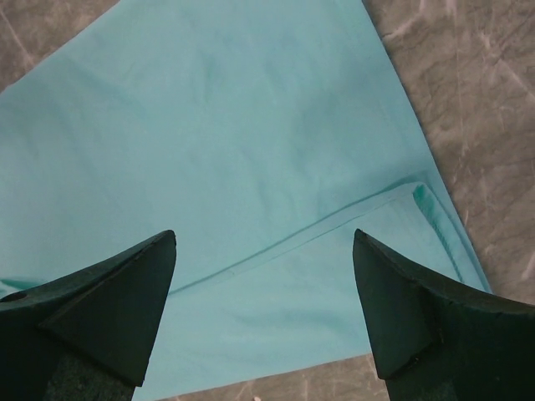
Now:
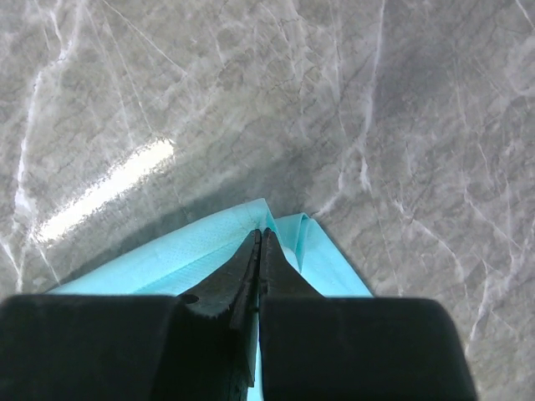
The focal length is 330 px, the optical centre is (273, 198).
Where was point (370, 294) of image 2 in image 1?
[428, 143]
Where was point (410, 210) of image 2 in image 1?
[498, 47]
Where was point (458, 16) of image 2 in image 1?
out of view
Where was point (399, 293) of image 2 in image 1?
[463, 151]
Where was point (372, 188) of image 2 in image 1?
[457, 13]
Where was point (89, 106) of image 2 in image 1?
out of view
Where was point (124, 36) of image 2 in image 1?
out of view
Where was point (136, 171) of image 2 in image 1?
out of view
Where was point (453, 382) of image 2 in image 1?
on the gripper
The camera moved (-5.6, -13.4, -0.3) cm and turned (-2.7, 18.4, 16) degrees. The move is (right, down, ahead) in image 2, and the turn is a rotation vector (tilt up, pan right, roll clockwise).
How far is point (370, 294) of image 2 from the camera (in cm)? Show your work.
Match in image 1: (428, 143)
Lens distortion: small
Without the rotation = (428, 143) rotated by (2.7, -18.4, -16) degrees = (293, 108)
Parallax in y = 108 − 294 = -186 px
Pixels from centre = 108 − 198 = -90 px
Depth = (focal length × move down − pixels from centre × move ahead) ÷ parallax = (330 × (-13.4) − (-90) × (-0.3)) ÷ (-186) = (-4422 − 27) ÷ (-186) = -4449 ÷ (-186) = 23.9 cm
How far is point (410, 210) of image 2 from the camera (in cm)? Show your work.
Match in image 1: (498, 47)
Lens distortion: small
Without the rotation = (498, 47) rotated by (2.7, -18.4, -16) degrees = (327, 11)
Parallax in y = 11 − 210 = -199 px
Pixels from centre = 11 − 198 = -187 px
Depth = (focal length × move down − pixels from centre × move ahead) ÷ parallax = (330 × (-13.4) − (-187) × (-0.3)) ÷ (-199) = (-4422 − 56.1) ÷ (-199) = -4478.1 ÷ (-199) = 22.5 cm
